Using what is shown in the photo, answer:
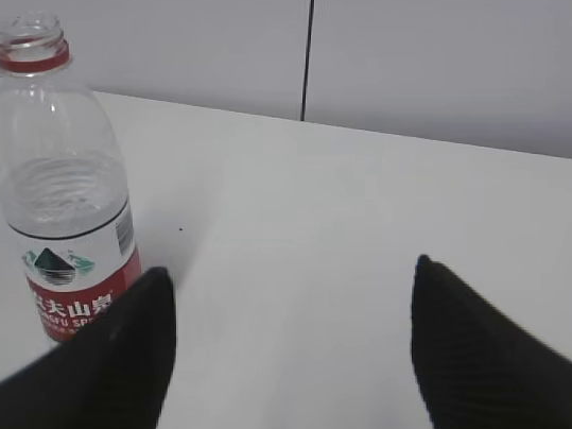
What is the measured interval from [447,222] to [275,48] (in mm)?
272

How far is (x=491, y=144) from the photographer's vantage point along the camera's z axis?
2.025 ft

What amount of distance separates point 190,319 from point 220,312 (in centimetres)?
2.2

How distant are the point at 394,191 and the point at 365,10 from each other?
0.196m

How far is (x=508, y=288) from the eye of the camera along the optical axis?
0.419 meters

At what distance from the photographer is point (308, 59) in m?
0.584

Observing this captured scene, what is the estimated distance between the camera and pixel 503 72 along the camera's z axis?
1.831 feet

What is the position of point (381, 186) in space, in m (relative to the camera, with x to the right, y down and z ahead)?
(0.095, -0.028, 0.517)

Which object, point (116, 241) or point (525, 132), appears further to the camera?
point (525, 132)

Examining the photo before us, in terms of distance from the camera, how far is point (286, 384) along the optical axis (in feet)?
1.138

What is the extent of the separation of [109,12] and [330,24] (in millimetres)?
250

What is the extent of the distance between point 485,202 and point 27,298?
406mm

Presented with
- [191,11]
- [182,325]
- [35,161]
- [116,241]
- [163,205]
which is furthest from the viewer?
[191,11]

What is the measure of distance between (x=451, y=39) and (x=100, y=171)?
42.2 cm

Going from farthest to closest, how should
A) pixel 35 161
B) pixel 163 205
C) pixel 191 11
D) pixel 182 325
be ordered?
pixel 191 11 → pixel 163 205 → pixel 182 325 → pixel 35 161

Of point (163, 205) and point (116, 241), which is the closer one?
point (116, 241)

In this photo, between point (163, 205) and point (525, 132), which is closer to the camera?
point (163, 205)

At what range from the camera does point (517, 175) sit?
1.776ft

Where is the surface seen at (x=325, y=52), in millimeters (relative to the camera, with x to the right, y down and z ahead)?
(44, -181, 574)

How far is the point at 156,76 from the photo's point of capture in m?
0.630

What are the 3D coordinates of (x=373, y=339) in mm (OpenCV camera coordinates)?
(62, 89, 377)

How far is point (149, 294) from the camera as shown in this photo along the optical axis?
0.339 feet

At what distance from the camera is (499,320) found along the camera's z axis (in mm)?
91
